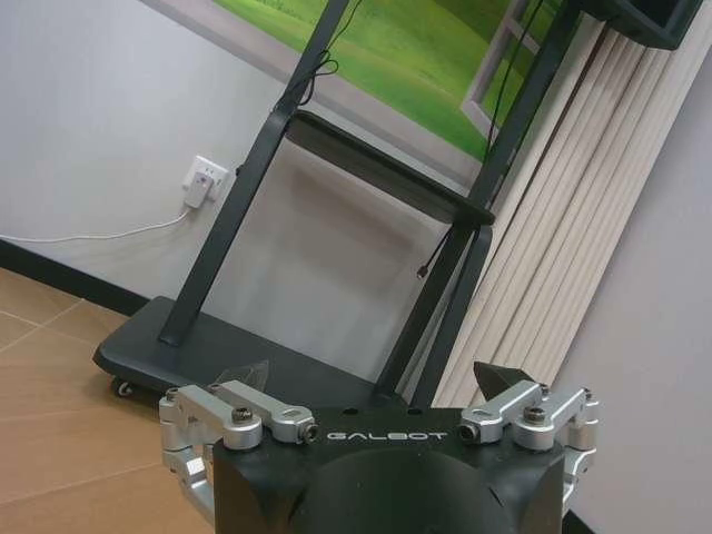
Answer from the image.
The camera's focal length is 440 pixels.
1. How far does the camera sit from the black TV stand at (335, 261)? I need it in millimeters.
The depth is 1168 millimeters.
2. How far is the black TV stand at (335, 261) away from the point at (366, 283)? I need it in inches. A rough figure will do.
Somewhere around 4 inches.
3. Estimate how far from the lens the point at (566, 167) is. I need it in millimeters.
The depth is 1123 millimeters.
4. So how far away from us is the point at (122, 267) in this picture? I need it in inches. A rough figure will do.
About 41 inches.
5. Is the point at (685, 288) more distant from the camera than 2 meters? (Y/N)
N
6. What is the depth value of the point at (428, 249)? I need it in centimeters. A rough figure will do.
The point at (428, 249) sits about 122 centimeters away.
